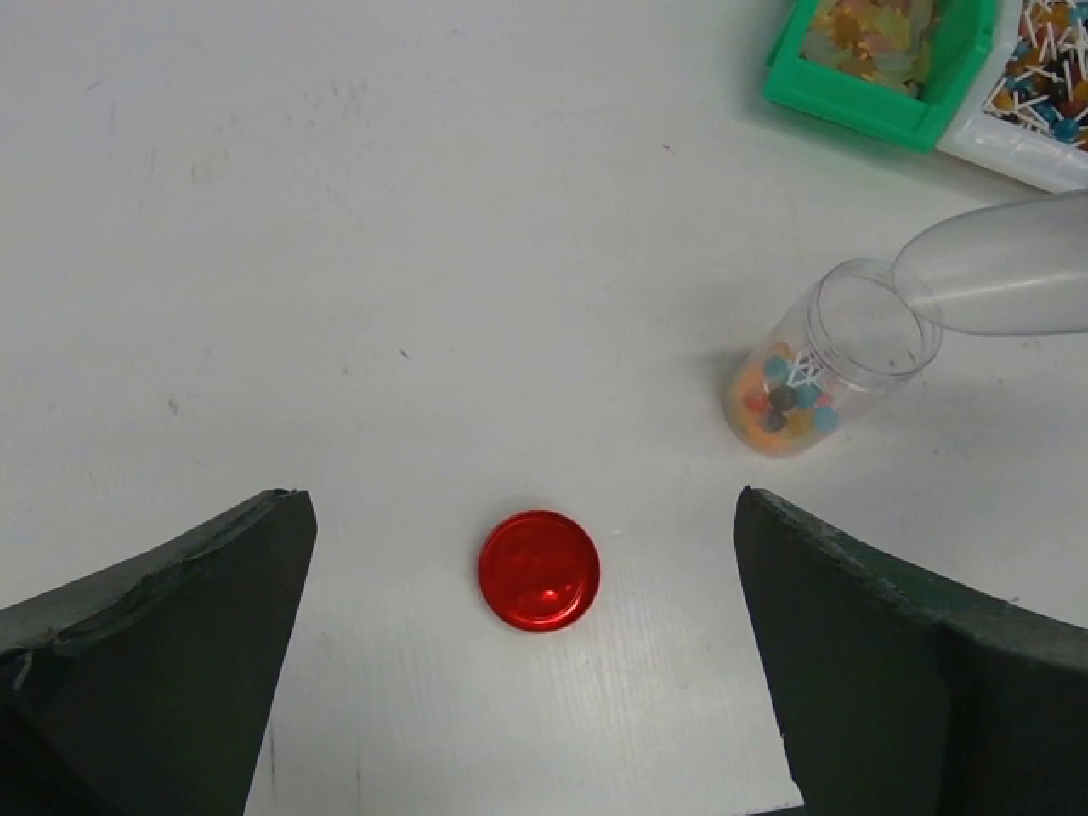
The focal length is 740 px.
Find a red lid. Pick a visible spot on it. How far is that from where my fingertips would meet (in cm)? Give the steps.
Where the fingertips would meet: pixel (519, 506), depth: about 14.9 cm
Red lid: pixel (539, 570), depth: about 39.9 cm
Ahead = object depth - fingertip depth = 39.9 - 14.9 = 25.0 cm
Right of the fingertips: about 0.9 cm
Down from the fingertips: about 6.5 cm
Total distance = sqrt(ahead^2 + right^2 + down^2) = sqrt(25.0^2 + 0.9^2 + 6.5^2) = 25.8 cm
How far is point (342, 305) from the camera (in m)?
0.452
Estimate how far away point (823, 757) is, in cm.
10.4
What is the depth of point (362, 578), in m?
0.397
